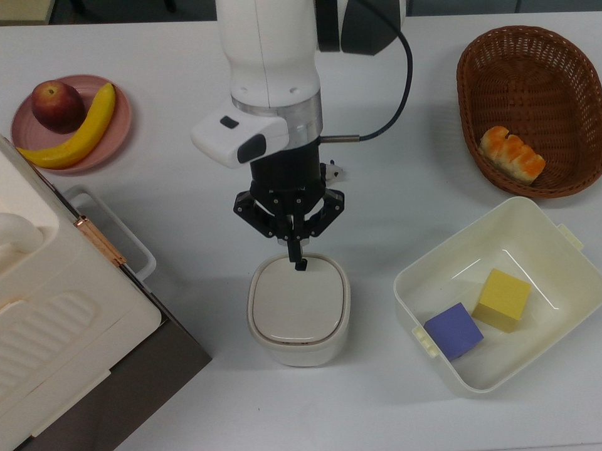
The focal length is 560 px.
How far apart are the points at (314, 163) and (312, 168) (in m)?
0.006
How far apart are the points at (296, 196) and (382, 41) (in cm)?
18.9
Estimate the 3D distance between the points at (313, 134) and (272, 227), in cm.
15.0
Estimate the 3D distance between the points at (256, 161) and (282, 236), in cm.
11.8
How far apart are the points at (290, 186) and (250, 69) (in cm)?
13.4
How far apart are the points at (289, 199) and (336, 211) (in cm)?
5.5
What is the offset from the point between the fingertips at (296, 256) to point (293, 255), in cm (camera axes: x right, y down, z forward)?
-0.2, -0.2, -1.3
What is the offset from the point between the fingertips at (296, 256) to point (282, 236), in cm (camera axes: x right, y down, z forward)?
-1.1, -2.6, -3.9
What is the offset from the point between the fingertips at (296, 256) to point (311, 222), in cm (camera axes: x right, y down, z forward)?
2.3, -4.2, -3.4
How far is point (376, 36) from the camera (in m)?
0.558
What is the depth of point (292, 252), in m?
0.679
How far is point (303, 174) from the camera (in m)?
0.581
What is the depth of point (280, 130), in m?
0.527
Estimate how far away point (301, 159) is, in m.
0.569
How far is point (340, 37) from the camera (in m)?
0.562
